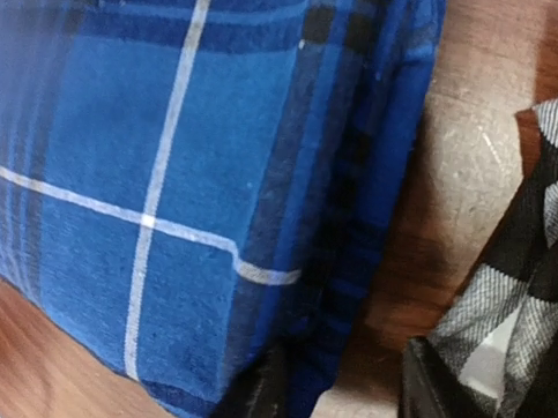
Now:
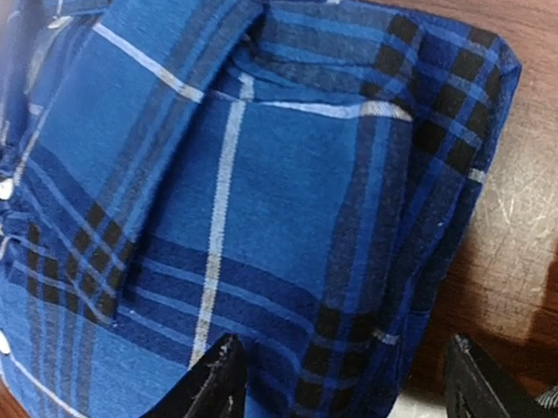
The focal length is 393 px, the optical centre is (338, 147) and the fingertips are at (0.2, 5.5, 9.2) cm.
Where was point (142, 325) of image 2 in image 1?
[132, 14]
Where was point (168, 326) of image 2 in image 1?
[164, 5]
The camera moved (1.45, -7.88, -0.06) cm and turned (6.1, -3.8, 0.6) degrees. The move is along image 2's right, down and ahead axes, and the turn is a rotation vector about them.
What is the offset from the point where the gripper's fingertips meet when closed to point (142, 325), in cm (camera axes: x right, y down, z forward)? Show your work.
Match in image 1: (132, 14)
Lens distortion: too large to triangulate
Depth ≈ 9.4 cm
Right of the camera ≈ -5.6 cm
Down from the camera ≈ 5.0 cm
From the fingertips = (right, down, depth) − fingertips = (-5.6, 5.0, 9.4) − (0.2, 5.5, 9.2) = (-5.8, -0.5, 0.2) cm
Is that point where the fingertips would close? no
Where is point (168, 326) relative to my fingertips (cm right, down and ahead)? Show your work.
Match in image 1: (164, 5)
Lens distortion: too large to triangulate
Depth ≈ 9.3 cm
Right of the camera ≈ -4.7 cm
Down from the camera ≈ 4.9 cm
From the fingertips = (right, down, depth) − fingertips = (-4.7, 4.9, 9.3) − (0.2, 5.5, 9.2) = (-4.9, -0.6, 0.1) cm
Is that point where the fingertips would close? maybe
